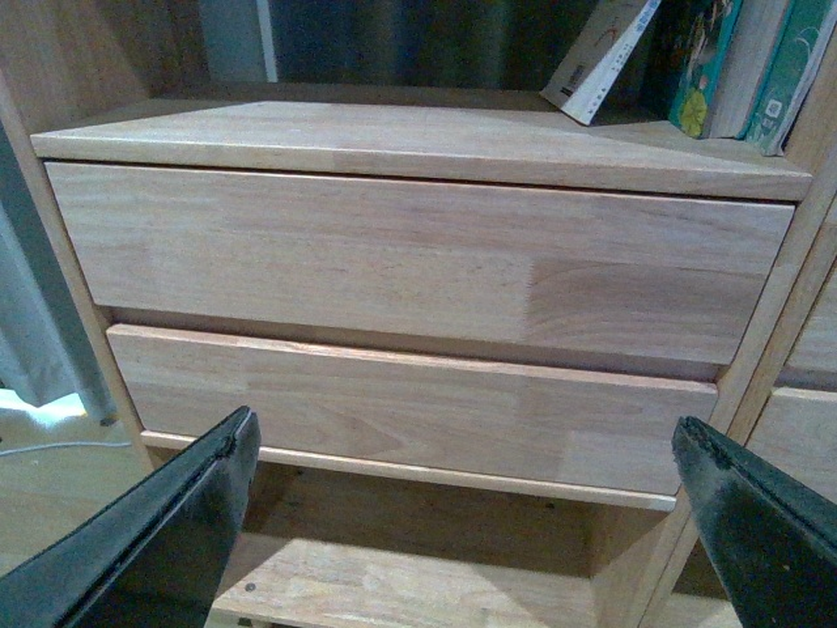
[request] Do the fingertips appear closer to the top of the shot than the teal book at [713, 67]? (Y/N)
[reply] N.
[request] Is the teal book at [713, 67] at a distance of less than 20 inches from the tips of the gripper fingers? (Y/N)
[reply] Y.
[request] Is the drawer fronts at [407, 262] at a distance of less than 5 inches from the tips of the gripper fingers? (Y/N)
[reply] N.
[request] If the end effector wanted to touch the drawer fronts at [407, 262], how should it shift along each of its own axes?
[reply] Left 0.7 inches, then down 3.7 inches, then forward 11.7 inches.
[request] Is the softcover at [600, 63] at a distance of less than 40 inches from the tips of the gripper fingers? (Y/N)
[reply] Y.
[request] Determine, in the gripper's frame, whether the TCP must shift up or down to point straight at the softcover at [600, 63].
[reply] Up.
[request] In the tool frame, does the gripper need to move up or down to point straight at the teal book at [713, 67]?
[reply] Up.
